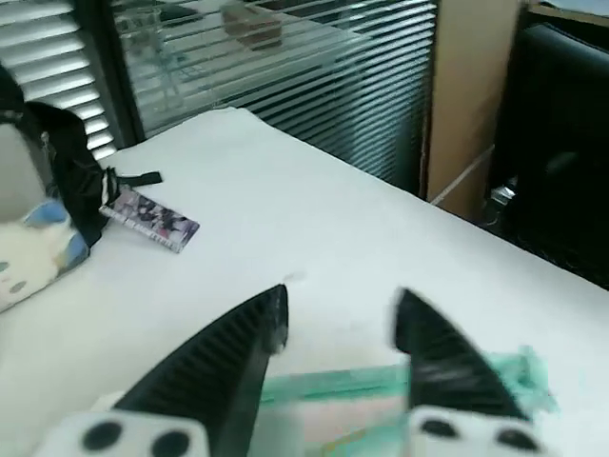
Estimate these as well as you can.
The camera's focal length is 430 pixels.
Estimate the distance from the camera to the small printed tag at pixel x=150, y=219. Around 48cm
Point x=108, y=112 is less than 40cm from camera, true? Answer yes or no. No
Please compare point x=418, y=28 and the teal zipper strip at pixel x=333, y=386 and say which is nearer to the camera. The teal zipper strip at pixel x=333, y=386
